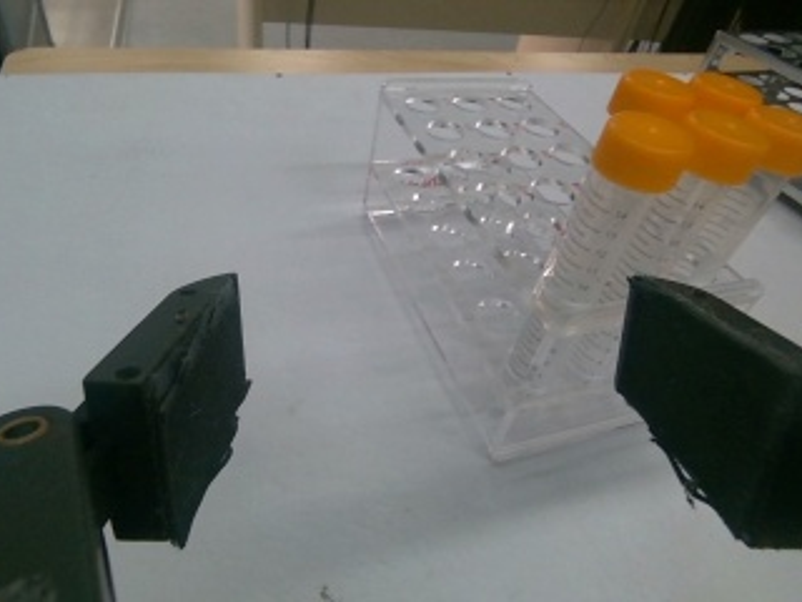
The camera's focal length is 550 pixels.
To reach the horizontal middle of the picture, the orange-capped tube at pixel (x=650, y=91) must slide left.
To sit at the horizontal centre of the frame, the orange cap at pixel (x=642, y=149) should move left.
